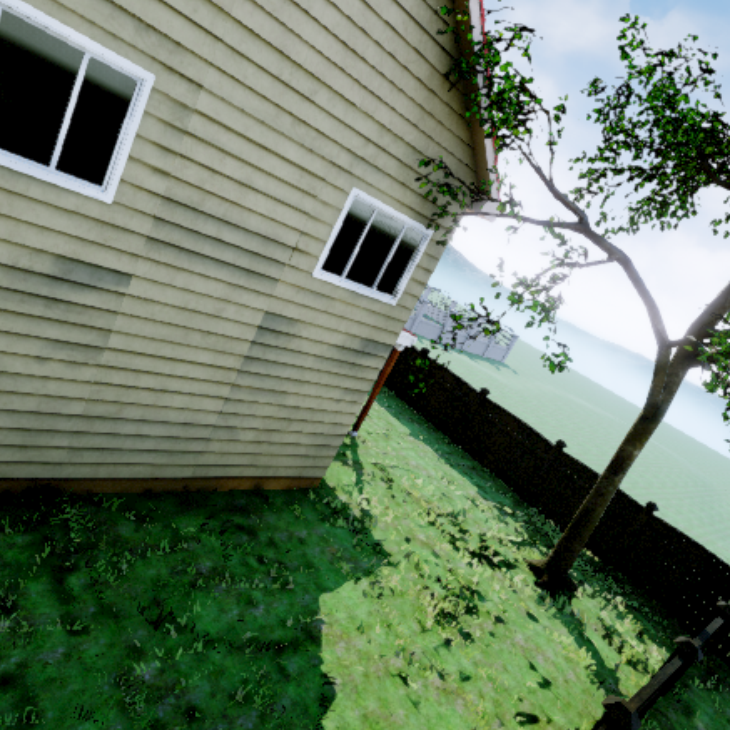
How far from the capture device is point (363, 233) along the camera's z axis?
26.9 ft

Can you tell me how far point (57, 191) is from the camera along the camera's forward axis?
5.34 meters

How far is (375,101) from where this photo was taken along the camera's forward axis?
23.5 ft

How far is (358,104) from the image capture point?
23.0 ft

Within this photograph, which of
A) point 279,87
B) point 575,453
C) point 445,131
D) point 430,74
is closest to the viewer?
point 279,87

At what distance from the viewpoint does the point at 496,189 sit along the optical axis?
8.38 metres

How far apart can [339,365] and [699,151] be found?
25.8ft

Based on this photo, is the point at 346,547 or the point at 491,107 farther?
the point at 346,547

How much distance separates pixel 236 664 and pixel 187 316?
4.30 metres

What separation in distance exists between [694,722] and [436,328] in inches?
1200

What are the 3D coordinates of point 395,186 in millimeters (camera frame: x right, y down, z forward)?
(434, -2680, 8092)

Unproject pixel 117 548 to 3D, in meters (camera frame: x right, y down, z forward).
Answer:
(-3.20, 2.38, 6.72)

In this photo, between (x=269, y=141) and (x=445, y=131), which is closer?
(x=269, y=141)

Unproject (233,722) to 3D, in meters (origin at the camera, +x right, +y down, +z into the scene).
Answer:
(-1.38, 3.71, 5.45)

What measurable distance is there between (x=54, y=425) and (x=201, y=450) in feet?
7.44

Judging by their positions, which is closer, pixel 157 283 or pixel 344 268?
pixel 157 283

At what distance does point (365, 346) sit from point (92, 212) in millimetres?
4995

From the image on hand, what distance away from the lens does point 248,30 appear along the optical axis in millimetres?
5753

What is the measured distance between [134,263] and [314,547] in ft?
17.7

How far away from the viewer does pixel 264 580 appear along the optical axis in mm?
7588

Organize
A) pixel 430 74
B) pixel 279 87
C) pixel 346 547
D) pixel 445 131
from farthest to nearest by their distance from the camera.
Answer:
pixel 346 547 → pixel 445 131 → pixel 430 74 → pixel 279 87

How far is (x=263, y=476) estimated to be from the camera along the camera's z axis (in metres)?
9.55

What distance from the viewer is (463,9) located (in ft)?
23.4
